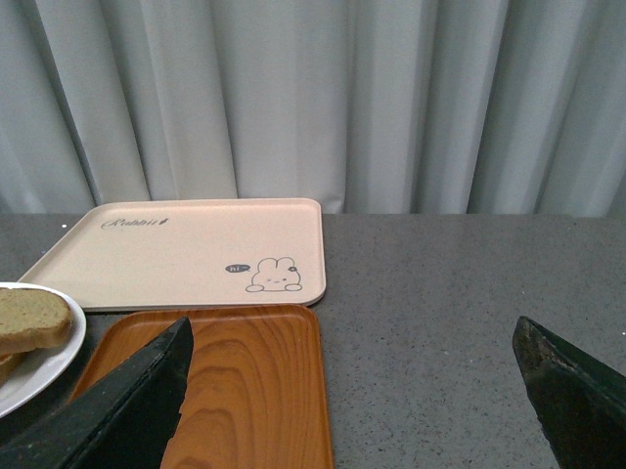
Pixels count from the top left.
1. The plate @ (42, 365) sideways from the fingers: how far?
Left 26.6 cm
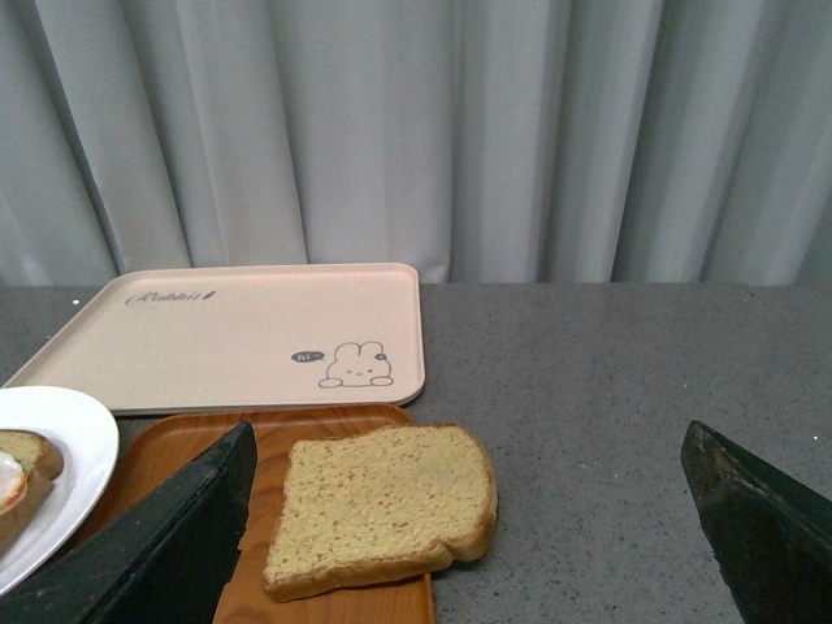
2. The plate @ (79, 425) sideways from the fingers: how far?
Left 26.6 cm
